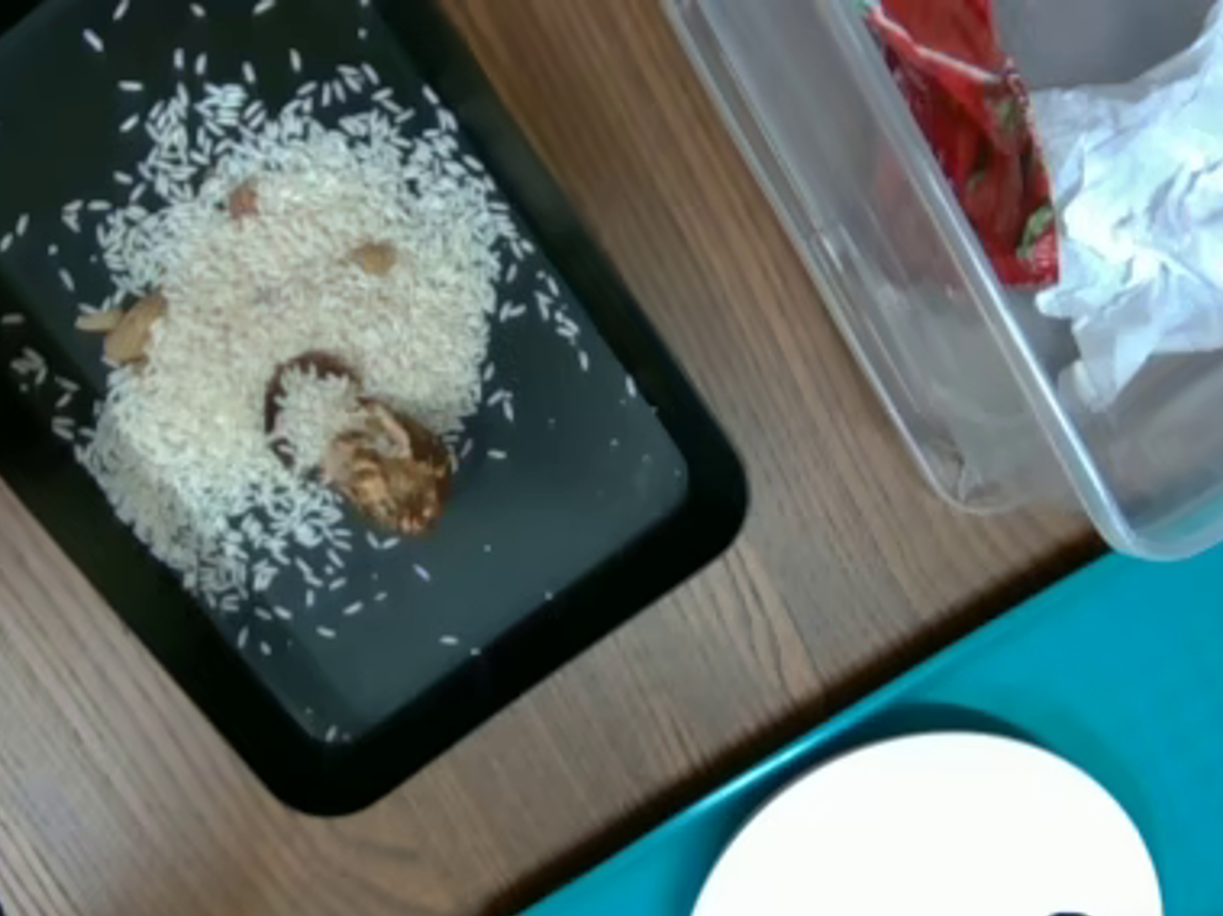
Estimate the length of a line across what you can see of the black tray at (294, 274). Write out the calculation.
True span ≈ 19.8 cm
Edge pixels: (14, 485), (505, 117)
Span in the image = √((505 - 14)² + (485 - 117)²) = 614 px
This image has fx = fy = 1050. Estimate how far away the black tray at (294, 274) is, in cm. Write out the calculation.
Depth = focal length · true span / span in the image = 1050 · 19.8 / 614 = 33.9 cm
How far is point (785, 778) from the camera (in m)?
0.39
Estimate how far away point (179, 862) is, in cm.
38.2
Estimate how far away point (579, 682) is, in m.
0.38
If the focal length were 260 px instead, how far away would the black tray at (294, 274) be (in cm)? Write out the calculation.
Depth = focal length · true span / span in the image = 260 · 19.8 / 614 = 8.4 cm
